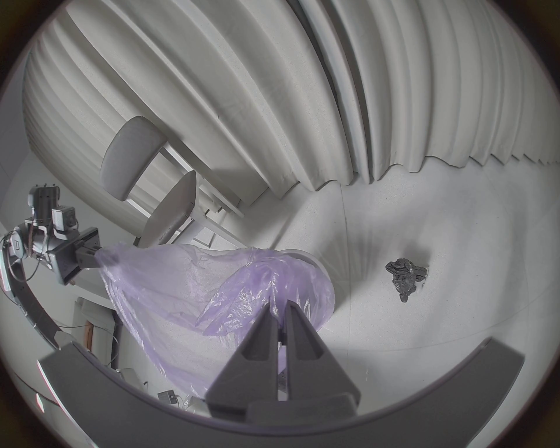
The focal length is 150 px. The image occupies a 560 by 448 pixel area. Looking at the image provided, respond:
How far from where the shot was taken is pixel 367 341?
359mm

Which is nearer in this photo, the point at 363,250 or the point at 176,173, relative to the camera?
the point at 363,250

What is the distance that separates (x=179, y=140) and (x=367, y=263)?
938 mm

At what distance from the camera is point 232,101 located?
45.9 cm

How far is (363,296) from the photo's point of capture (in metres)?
0.441

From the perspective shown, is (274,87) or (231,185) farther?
(231,185)

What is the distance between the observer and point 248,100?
484mm

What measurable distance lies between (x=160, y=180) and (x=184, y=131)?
0.546m

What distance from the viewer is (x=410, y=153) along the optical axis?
469 mm

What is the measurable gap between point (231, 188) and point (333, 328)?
0.819 meters

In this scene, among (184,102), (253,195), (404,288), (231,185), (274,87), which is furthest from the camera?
(253,195)

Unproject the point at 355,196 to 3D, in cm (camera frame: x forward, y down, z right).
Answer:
(64.7, -13.1, 34.9)

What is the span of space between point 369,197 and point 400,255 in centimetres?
29.0

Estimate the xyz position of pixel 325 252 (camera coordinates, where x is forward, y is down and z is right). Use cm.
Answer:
(59.0, 11.2, 18.6)

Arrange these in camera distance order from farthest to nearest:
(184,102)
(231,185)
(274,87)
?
(231,185)
(184,102)
(274,87)

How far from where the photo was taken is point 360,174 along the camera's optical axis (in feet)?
2.082

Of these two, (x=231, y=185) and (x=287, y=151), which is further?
(x=231, y=185)

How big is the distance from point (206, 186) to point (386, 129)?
0.852 metres

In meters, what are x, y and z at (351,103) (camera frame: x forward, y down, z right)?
(0.358, -0.369, 0.218)

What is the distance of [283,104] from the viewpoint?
0.437m

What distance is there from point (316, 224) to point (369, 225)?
0.233m

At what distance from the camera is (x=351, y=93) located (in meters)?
0.325

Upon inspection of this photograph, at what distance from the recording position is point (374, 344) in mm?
344
